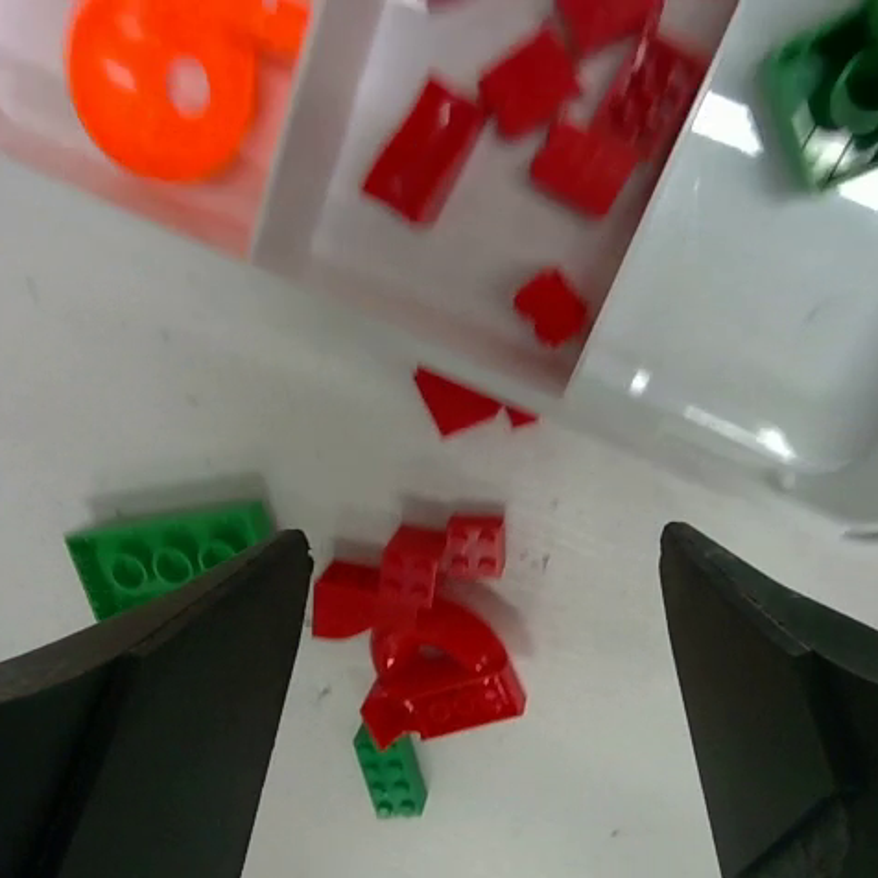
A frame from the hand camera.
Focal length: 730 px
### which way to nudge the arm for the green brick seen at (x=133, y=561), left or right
I'd say left.

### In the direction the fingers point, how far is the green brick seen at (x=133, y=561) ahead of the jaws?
Around 0.038 meters to go.

